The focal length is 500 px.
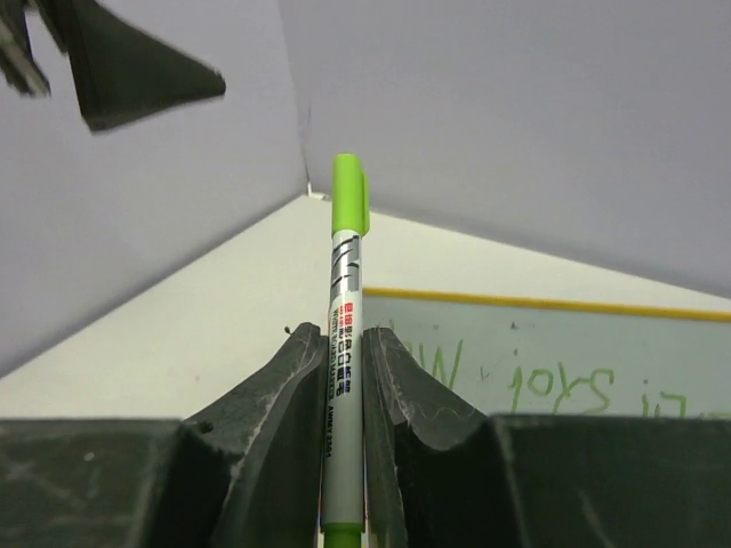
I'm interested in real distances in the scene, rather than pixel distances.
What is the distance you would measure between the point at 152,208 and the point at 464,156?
1.607ft

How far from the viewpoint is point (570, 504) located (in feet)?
0.096

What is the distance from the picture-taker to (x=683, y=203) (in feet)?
2.068

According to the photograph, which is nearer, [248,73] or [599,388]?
[599,388]

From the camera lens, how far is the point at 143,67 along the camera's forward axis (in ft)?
0.875

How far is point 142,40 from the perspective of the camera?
26.9cm

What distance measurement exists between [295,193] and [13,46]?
804 mm

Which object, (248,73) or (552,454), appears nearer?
(552,454)

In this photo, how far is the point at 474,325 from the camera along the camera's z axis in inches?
13.27

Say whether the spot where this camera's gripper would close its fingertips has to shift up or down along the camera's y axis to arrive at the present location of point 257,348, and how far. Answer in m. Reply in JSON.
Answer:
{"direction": "down", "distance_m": 0.077}

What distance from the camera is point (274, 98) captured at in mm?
888

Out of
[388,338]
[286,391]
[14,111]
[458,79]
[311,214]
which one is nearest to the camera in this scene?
[286,391]

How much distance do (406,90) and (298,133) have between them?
0.264 metres

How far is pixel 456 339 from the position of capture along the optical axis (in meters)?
0.342

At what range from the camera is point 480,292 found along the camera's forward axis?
68.8cm

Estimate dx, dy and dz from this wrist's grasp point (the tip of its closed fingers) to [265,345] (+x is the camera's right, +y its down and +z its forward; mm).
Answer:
(-122, 73, 485)

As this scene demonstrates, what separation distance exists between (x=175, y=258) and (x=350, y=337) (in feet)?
2.432

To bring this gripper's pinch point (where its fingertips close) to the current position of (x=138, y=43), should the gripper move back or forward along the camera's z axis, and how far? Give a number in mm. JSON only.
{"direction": "forward", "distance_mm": 119}

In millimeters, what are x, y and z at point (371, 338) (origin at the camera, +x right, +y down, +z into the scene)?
(2, 16, 125)

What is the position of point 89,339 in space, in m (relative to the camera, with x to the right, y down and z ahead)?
(-0.384, 0.091, 0.677)

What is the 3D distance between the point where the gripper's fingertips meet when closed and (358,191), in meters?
0.059

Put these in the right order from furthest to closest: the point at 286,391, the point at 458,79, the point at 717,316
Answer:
the point at 458,79 > the point at 717,316 > the point at 286,391

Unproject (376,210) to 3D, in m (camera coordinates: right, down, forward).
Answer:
(0.021, -0.122, 0.955)

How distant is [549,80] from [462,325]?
458mm

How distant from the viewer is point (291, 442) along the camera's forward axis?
62 millimetres

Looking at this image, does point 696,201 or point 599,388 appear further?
point 696,201

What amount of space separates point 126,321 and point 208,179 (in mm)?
267
